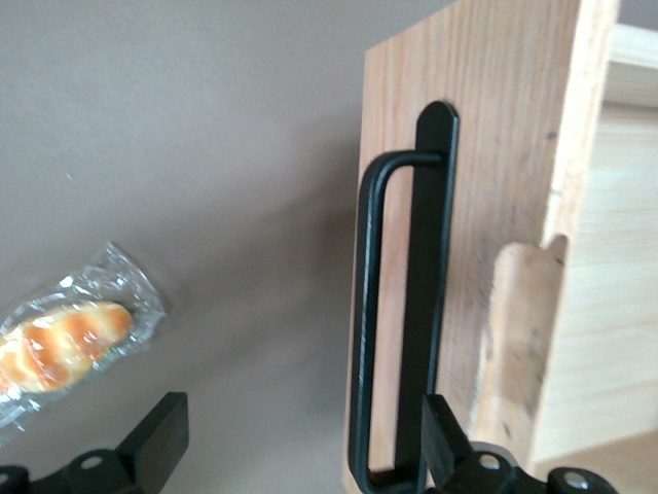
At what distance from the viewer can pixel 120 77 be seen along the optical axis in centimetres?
31.1

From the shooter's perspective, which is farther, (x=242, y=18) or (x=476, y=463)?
(x=242, y=18)

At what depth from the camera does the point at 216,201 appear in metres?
0.359

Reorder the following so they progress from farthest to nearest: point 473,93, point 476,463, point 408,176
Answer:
point 408,176 → point 473,93 → point 476,463

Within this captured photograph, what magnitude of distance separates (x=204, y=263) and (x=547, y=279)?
0.971 ft

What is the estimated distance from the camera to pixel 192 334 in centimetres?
37.3

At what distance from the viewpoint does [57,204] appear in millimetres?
313

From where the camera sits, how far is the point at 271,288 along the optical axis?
15.69 inches

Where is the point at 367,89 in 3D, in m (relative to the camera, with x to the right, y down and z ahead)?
(0.020, -0.092, 0.223)

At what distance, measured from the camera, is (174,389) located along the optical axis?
0.370m

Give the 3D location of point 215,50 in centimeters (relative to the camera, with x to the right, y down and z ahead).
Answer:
(-9.7, -16.8, 33.1)

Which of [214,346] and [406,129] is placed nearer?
[406,129]

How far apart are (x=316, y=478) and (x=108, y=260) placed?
334 mm

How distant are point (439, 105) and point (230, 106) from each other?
0.767 feet

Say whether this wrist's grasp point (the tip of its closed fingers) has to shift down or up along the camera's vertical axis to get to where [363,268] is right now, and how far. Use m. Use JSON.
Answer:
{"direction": "up", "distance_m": 0.046}

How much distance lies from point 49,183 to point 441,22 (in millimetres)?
304

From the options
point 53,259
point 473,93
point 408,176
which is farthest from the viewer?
point 53,259

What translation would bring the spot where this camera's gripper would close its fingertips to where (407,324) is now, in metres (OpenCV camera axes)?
(0.049, -0.018, 0.028)

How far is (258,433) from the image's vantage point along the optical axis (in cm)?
42.1

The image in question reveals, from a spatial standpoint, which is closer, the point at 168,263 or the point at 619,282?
the point at 619,282

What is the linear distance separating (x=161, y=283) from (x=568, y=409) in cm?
34.7

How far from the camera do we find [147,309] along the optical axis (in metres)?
0.353

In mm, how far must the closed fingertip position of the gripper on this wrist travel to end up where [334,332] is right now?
277

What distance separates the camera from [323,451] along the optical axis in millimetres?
457

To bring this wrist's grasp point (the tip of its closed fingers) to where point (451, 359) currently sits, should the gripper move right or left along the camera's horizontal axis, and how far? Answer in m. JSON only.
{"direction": "right", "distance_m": 0.063}

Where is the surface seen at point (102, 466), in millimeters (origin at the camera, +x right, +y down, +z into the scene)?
(-58, 54, 101)

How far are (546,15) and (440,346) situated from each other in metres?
0.127
